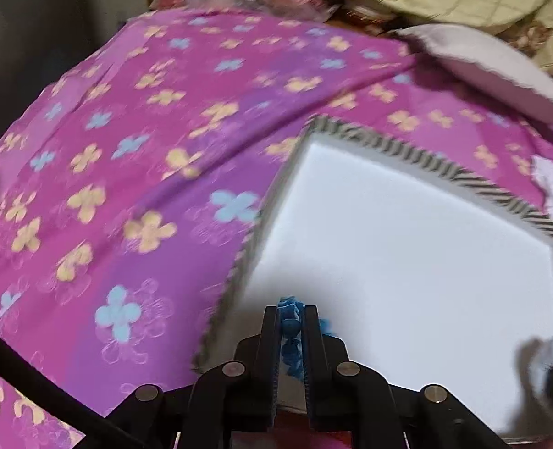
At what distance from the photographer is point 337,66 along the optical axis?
380mm

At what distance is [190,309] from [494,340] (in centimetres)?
24.7

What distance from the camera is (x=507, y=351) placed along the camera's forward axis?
0.535ft

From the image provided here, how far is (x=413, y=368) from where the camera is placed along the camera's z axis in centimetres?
16.3

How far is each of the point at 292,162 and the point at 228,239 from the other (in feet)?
0.280

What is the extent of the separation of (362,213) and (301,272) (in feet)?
0.245

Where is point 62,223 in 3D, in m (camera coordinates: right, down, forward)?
(-0.198, -0.004, 0.205)

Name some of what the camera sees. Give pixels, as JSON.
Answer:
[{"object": "blue bead bracelet", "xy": [292, 332]}]

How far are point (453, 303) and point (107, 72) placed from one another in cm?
56.5

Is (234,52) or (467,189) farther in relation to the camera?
(234,52)

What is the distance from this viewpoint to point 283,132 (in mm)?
280

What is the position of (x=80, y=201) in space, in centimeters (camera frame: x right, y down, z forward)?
(-17.9, -2.4, 21.3)

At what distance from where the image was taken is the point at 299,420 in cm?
14.6

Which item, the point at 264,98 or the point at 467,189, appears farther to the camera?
the point at 264,98

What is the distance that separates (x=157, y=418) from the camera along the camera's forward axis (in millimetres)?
56

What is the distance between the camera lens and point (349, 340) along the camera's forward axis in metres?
0.174

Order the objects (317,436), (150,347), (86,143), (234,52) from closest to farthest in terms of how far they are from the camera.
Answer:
1. (317,436)
2. (150,347)
3. (86,143)
4. (234,52)

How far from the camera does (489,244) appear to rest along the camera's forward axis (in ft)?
0.719
